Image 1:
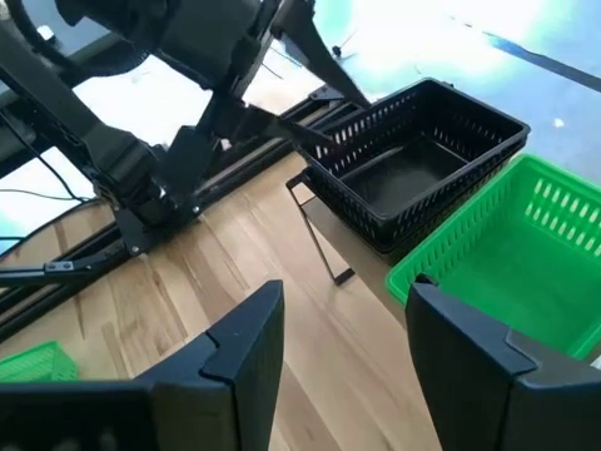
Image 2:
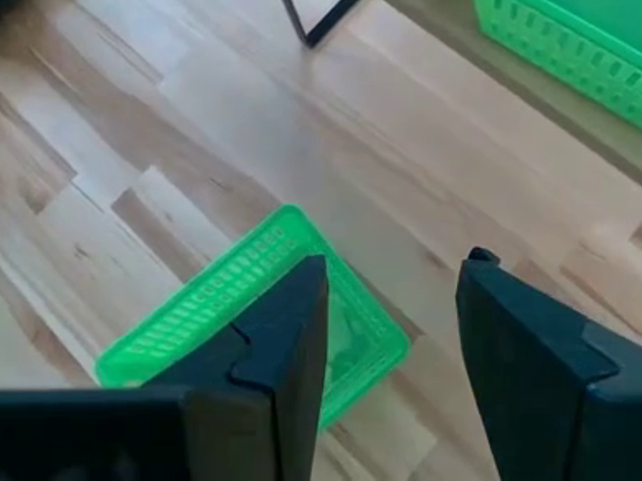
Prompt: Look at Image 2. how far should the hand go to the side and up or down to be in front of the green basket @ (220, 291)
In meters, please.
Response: left 0.090 / down 0.130

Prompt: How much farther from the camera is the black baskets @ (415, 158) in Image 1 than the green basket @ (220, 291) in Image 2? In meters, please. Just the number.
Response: 0.064

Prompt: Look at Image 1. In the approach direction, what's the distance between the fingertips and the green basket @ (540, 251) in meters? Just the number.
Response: 0.198

